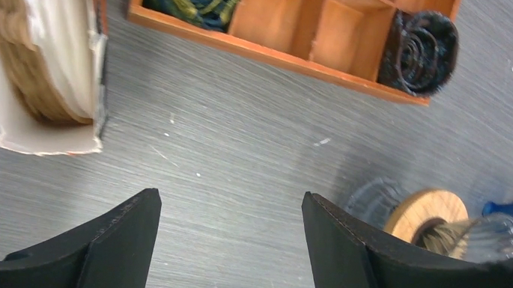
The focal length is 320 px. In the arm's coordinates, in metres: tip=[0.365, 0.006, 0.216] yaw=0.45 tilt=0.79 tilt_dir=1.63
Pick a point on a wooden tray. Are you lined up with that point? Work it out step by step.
Wooden tray: pixel (310, 25)
Where the gripper would land, going straight down: (162, 148)
Offset right in the picture ≈ 0.146 m
Offset up in the picture ≈ 0.124 m
Picture right, in the arm's axes = (cos(yaw), sin(yaw)) = (cos(0.45), sin(0.45)) = (0.900, 0.435)
Picture up, in the arm's axes = (-sin(yaw), cos(yaw)) = (-0.435, 0.900)
Move = offset right × picture right + offset up × picture up = 0.146 × (0.900, 0.435) + 0.124 × (-0.435, 0.900) = (0.077, 0.175) m
New position = tip + move = (0.365, 0.006) + (0.077, 0.175) = (0.442, 0.181) m
Distance to move = √(0.077² + 0.175²) = 0.191 m
Lined up (within 0.02 m)? 0.191 ≥ 0.02, so no
